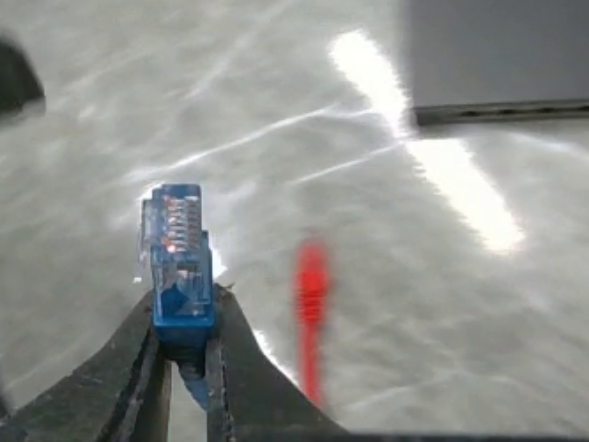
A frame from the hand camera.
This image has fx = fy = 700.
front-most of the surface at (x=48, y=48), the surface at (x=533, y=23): surface at (x=533, y=23)
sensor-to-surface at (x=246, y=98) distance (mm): 345
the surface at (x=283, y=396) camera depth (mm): 88
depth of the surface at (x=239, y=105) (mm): 346
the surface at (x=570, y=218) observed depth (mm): 302
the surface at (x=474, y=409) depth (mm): 298
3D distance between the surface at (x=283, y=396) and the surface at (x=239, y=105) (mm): 271
